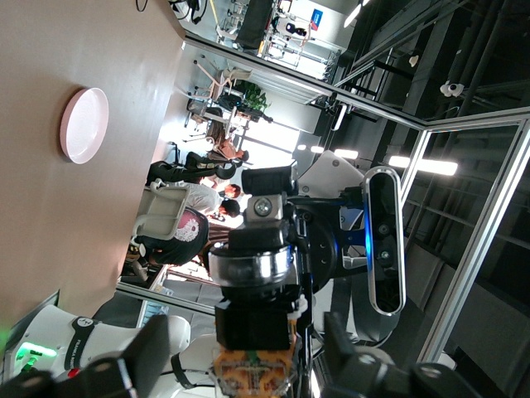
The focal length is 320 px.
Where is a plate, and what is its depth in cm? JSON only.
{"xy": [85, 116], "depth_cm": 74.5}
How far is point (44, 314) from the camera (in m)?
0.813
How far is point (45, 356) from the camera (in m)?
0.771
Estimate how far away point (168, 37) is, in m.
1.178
